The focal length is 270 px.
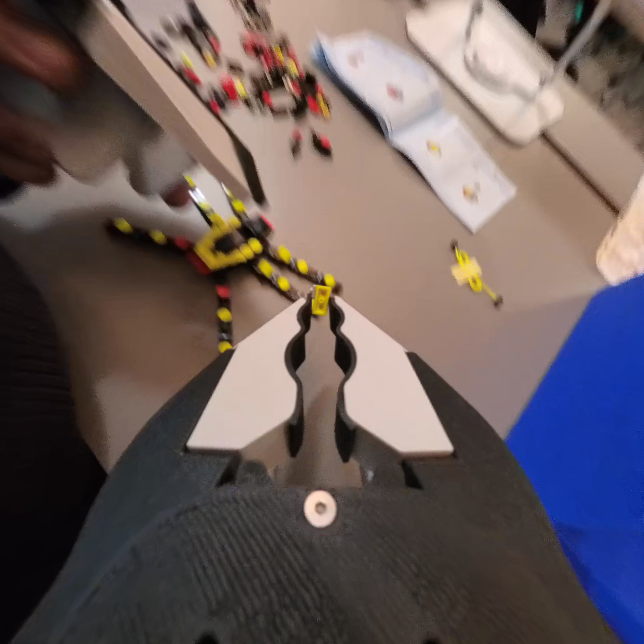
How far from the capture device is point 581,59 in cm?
209.9

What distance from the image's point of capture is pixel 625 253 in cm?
33.5

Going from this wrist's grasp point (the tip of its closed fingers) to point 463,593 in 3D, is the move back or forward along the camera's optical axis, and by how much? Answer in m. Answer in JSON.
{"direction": "back", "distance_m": 0.112}

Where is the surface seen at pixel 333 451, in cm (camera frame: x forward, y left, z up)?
(18.6, -0.8, -9.0)

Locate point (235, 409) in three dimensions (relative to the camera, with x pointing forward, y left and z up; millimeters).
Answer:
(73, 23, -24)

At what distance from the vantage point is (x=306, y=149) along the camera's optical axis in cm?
26.0

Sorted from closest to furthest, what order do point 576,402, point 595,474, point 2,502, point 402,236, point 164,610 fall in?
1. point 164,610
2. point 2,502
3. point 595,474
4. point 576,402
5. point 402,236

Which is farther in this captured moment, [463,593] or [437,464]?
[437,464]

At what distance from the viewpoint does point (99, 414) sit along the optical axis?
16.1cm

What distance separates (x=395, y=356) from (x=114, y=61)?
0.14 meters

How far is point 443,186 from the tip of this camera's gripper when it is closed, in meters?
0.23

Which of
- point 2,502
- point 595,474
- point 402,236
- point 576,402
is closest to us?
point 2,502

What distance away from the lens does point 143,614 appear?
39mm

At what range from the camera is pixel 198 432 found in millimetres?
67

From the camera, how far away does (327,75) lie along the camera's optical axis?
29.8cm

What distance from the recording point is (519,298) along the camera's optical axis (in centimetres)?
27.2

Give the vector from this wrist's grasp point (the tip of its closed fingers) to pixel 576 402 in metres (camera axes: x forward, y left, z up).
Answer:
(0.040, -0.181, -0.072)

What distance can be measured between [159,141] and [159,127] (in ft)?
0.12

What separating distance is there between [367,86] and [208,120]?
0.27 meters

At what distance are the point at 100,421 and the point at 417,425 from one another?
183 millimetres

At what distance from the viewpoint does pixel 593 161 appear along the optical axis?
0.38 metres

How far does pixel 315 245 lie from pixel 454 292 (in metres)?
0.14

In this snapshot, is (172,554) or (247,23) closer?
(172,554)

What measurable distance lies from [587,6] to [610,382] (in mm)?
2391

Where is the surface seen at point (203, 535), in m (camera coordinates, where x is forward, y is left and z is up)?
(0.046, 0.020, -0.037)

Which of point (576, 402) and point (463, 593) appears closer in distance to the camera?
point (463, 593)

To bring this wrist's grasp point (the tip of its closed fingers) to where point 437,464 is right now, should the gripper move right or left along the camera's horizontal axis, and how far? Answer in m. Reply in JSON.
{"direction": "right", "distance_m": 0.026}
